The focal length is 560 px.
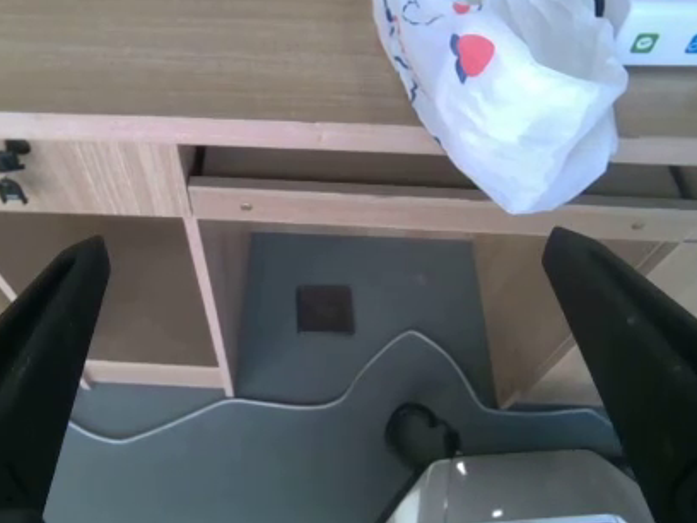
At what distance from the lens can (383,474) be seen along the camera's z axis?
0.925 m

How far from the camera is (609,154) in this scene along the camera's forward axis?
1.378ft

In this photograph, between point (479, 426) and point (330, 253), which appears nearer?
point (479, 426)

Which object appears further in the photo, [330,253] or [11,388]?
[330,253]

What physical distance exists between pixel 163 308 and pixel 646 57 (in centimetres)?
73.5

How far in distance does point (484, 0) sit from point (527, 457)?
754 mm

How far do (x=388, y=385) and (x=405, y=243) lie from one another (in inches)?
12.32

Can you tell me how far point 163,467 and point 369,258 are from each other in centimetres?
55.0

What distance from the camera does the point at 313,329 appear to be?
1048 millimetres

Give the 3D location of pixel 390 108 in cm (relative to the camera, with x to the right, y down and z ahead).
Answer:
(3.0, -11.6, 43.9)

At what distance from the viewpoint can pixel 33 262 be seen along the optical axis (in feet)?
2.339

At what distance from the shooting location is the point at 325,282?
1.103 metres

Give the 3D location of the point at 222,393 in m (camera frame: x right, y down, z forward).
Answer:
(-0.222, 0.233, 0.964)

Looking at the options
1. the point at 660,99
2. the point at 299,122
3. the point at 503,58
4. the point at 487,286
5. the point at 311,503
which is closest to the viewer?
the point at 503,58

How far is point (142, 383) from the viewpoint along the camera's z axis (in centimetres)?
93.6

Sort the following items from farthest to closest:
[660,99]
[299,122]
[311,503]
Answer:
[311,503]
[660,99]
[299,122]

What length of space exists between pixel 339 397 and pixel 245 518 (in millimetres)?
253

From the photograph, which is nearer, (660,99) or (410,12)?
(410,12)

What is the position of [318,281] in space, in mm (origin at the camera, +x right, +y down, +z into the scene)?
(-62, 39, 1103)

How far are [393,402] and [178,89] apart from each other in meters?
0.710

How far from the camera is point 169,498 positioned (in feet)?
2.834

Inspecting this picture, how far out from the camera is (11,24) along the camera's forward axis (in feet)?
1.487

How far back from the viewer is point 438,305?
43.44 inches
